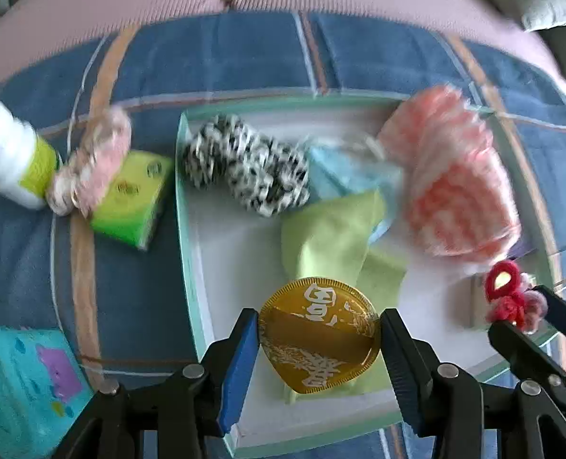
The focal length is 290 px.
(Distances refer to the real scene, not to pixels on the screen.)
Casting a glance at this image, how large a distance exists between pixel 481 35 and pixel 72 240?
2.043 feet

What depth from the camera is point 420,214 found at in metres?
0.195

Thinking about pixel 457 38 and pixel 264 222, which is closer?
pixel 264 222

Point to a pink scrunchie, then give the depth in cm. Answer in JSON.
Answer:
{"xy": [95, 164], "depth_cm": 17.3}

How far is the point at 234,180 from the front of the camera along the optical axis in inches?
6.53

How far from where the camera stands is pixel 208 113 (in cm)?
19.7

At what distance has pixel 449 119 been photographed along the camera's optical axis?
18.4cm

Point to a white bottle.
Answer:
[8,154]

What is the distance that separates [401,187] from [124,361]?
233 millimetres

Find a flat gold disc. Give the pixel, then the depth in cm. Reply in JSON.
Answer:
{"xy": [318, 335], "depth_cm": 10.8}

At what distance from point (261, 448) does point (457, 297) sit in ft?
0.593

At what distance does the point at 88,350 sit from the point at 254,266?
0.144 meters

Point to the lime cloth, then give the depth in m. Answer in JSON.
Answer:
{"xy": [333, 237], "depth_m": 0.171}

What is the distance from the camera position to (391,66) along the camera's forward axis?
10.17 inches

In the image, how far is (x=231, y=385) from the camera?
7.6cm

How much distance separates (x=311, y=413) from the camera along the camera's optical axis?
16.9cm

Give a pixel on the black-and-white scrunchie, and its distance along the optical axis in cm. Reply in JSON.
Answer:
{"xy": [247, 169], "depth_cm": 16.3}

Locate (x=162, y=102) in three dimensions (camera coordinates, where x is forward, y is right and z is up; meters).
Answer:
(0.223, -0.107, 0.110)

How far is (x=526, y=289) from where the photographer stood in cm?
12.8

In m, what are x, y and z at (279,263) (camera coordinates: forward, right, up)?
(0.195, -0.002, -0.023)

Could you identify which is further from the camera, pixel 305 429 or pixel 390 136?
pixel 390 136

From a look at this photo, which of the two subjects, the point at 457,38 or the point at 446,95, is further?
the point at 457,38

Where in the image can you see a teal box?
[23, 390]
